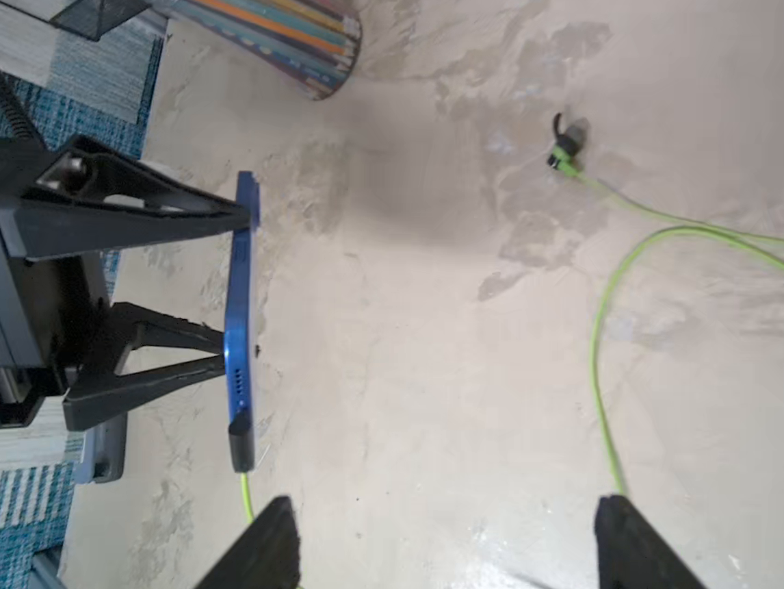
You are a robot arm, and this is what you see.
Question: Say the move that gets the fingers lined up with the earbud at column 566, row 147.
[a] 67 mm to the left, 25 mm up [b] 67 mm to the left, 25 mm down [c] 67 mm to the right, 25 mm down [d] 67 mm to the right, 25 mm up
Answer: [d] 67 mm to the right, 25 mm up

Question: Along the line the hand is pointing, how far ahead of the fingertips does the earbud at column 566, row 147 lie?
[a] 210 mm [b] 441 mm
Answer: [a] 210 mm

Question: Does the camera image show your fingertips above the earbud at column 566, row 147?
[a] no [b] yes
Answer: [a] no

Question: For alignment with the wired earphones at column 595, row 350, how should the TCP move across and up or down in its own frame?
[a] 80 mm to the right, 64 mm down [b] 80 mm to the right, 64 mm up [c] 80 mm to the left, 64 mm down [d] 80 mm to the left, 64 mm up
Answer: [a] 80 mm to the right, 64 mm down

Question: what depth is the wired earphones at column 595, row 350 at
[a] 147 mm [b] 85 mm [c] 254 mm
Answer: [c] 254 mm

